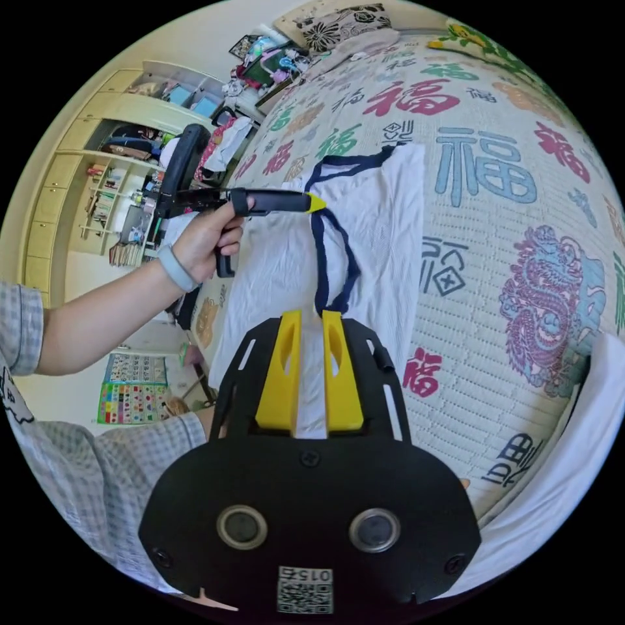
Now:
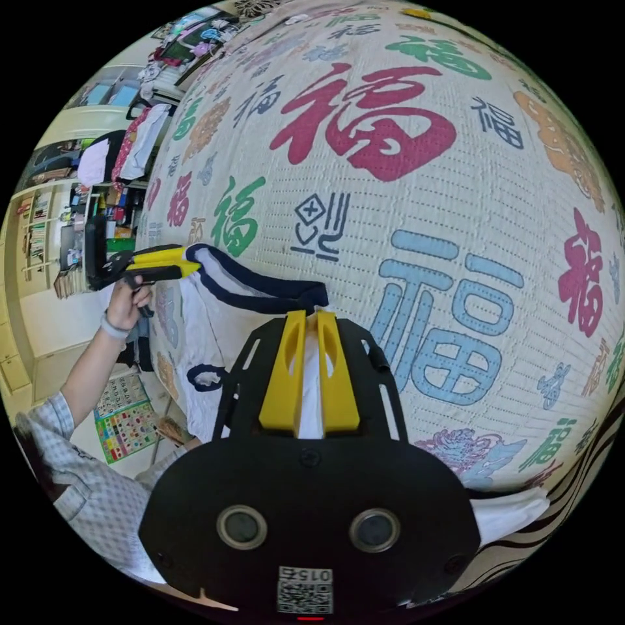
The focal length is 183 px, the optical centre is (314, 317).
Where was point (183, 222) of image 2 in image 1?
[281, 168]
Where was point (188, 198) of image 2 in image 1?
[289, 153]
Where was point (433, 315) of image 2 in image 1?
[474, 153]
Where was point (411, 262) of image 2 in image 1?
[452, 136]
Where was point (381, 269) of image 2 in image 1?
[437, 140]
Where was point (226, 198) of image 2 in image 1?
[330, 138]
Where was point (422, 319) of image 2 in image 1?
[468, 155]
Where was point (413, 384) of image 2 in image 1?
[483, 188]
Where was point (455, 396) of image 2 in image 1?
[516, 196]
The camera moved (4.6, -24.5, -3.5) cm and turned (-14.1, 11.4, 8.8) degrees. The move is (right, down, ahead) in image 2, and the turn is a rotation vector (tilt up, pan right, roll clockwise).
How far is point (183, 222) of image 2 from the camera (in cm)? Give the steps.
Same point in image 1: (281, 168)
Lens distortion: too large to triangulate
Depth by eye ≈ 26.7 cm
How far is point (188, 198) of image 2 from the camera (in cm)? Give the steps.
Same point in image 1: (289, 153)
Lens distortion: too large to triangulate
Depth by eye ≈ 25.0 cm
